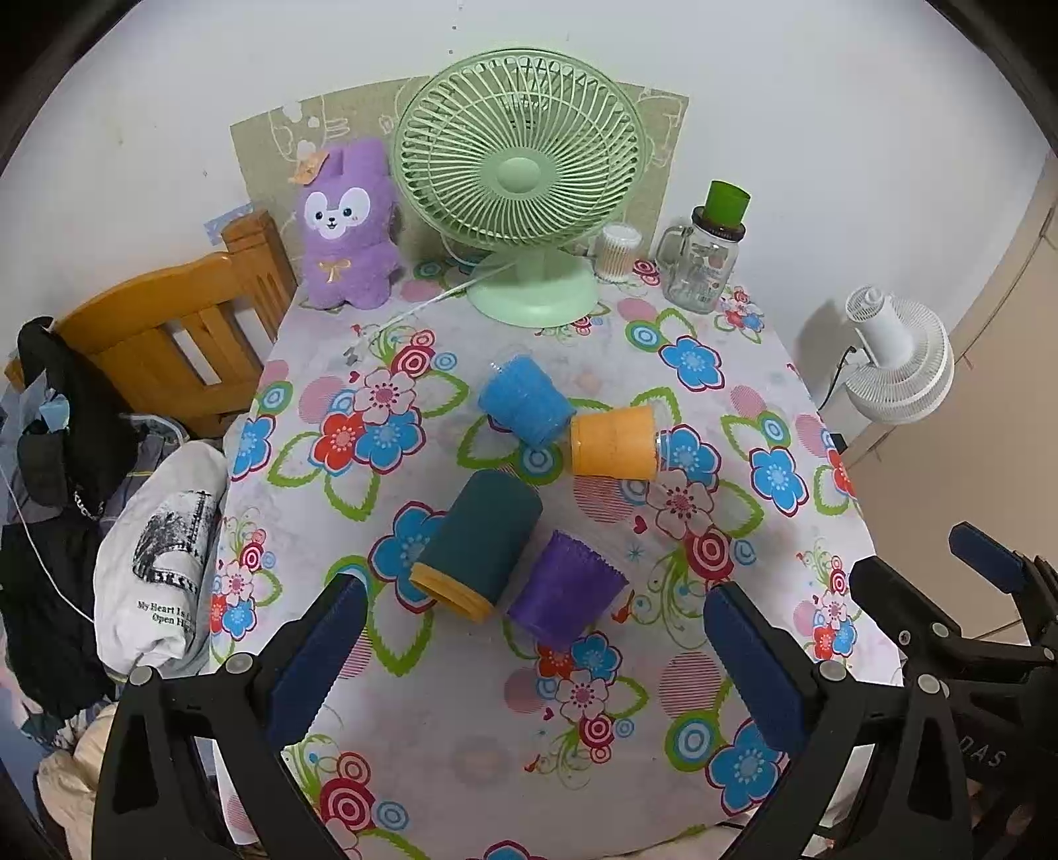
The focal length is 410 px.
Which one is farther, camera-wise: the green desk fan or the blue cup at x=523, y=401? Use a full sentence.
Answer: Between the green desk fan and the blue cup at x=523, y=401, the one lying at greater depth is the blue cup.
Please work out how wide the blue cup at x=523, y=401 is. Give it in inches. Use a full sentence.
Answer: The blue cup at x=523, y=401 is approximately 3.0 inches in width.
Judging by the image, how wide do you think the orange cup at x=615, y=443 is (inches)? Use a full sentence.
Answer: The true width of the orange cup at x=615, y=443 is 2.8 inches.
